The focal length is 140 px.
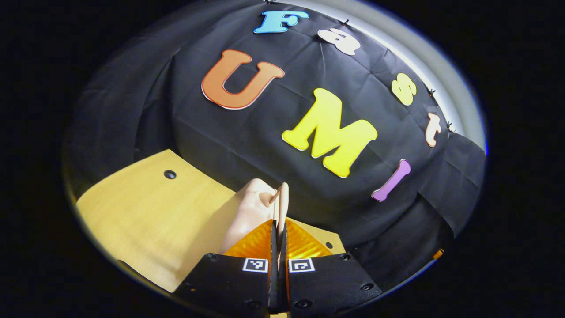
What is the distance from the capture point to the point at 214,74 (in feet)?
1.431

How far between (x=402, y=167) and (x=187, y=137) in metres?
1.090

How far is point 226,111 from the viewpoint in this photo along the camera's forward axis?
1.616ft

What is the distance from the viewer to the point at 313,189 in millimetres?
602

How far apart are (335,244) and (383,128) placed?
73.3 centimetres

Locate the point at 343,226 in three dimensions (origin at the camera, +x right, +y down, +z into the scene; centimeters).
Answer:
(38.2, 45.7, 72.9)

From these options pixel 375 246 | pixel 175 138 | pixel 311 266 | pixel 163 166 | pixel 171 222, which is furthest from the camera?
pixel 375 246

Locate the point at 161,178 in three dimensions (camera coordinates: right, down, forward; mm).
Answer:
(-449, 72, 383)

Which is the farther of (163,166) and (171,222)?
(163,166)

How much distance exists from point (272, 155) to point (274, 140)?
0.068 m

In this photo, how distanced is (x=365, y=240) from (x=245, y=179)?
2.927ft

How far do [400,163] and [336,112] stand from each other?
1.570ft

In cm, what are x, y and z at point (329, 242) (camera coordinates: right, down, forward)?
(25.9, 49.5, 61.9)

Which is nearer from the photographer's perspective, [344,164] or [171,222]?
[171,222]

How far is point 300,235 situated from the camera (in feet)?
0.329

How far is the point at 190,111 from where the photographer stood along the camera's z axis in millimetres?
477

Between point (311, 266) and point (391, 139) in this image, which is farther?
point (391, 139)

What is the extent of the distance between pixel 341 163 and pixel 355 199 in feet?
0.832

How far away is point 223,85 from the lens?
0.458 meters

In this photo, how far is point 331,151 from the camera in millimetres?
550

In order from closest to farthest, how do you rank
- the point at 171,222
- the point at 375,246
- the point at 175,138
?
the point at 171,222, the point at 175,138, the point at 375,246

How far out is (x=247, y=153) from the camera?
0.548 metres

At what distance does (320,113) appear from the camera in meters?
0.500
